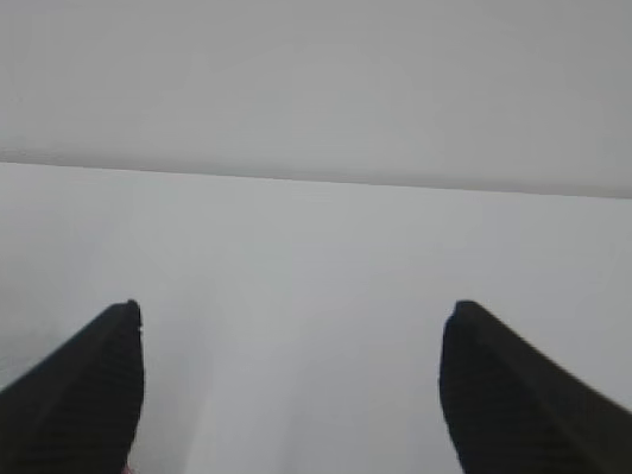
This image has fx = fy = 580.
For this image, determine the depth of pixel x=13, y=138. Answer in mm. 589mm.
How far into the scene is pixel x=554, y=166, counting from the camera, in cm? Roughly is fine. It's roughly 53cm from the lens.
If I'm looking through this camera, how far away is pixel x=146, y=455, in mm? Approximately 357mm.
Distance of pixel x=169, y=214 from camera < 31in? yes
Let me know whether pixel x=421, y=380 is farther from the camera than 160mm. yes
